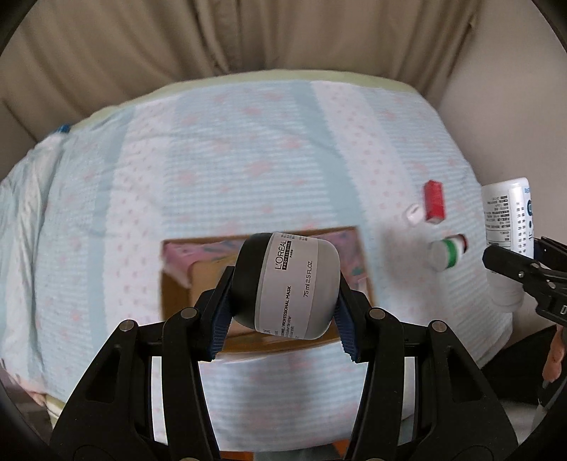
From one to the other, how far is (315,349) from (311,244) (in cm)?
33.0

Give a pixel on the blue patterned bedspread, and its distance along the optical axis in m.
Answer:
(248, 160), 0.486 m

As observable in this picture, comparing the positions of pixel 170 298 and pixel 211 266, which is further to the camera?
pixel 211 266

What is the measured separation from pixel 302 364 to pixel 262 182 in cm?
37.4

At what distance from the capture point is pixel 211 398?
28.2cm

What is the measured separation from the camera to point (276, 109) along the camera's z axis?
554 mm

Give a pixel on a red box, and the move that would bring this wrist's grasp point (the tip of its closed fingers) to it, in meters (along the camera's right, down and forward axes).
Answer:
[435, 201], offset (0.364, -0.073, 0.304)

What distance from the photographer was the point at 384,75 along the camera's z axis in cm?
71.7

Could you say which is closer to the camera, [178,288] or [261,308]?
[261,308]

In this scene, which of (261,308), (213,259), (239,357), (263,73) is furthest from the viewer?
(263,73)

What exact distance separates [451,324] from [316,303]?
50.6 centimetres

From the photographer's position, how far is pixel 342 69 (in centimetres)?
67.4

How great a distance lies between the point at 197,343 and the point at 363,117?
0.664 m

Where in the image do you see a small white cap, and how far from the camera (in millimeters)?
(414,214), 446 millimeters

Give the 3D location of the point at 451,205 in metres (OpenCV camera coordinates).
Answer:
(0.460, -0.032, 0.472)

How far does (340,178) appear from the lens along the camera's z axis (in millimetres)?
483

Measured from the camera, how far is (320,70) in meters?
0.661

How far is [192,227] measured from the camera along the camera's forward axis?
41.8 cm

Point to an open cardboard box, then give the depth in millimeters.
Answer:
[176, 286], 316 millimeters

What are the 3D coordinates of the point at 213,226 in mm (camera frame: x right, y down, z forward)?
(-142, 18, 423)

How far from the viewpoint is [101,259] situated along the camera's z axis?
36.8 centimetres
